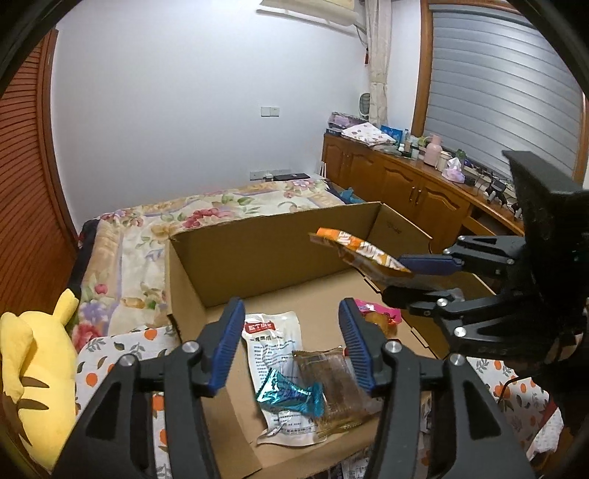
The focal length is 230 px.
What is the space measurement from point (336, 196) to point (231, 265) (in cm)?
111.7

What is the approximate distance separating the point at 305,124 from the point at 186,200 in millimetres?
1402

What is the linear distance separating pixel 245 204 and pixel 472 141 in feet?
5.579

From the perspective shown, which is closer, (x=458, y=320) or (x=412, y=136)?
(x=458, y=320)

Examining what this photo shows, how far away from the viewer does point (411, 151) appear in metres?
1.535

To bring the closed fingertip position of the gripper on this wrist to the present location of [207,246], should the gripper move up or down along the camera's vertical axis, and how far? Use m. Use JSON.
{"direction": "up", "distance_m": 0.033}

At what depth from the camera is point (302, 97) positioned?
176.0 cm

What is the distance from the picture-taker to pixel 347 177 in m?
1.960

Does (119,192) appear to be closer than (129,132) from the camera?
No

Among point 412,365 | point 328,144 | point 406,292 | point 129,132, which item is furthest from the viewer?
point 328,144

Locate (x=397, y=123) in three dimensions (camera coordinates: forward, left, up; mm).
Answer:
(1699, -949, 1105)

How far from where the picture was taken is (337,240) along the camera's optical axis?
161mm

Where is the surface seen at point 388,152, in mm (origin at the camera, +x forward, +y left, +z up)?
(1512, -721, 700)

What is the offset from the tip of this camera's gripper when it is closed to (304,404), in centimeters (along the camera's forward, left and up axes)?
(4.2, -1.1, -11.3)

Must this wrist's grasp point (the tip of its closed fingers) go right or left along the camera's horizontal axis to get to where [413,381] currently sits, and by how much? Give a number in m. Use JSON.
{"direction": "right", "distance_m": 0.040}

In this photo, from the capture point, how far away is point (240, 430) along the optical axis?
0.166 m

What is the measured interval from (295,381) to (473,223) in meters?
1.341

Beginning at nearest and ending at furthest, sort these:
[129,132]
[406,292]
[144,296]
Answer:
[406,292], [144,296], [129,132]

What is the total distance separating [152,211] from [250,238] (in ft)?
3.379

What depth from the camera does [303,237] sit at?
30.2 centimetres

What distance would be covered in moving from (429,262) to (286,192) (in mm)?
1183

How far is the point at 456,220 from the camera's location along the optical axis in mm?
1101

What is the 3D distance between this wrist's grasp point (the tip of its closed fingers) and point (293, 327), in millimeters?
160

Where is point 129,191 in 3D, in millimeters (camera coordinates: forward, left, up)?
(1514, 1386, 454)

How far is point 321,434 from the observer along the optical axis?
159 millimetres

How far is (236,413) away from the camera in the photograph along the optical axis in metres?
0.183

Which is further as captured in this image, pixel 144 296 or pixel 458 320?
pixel 144 296
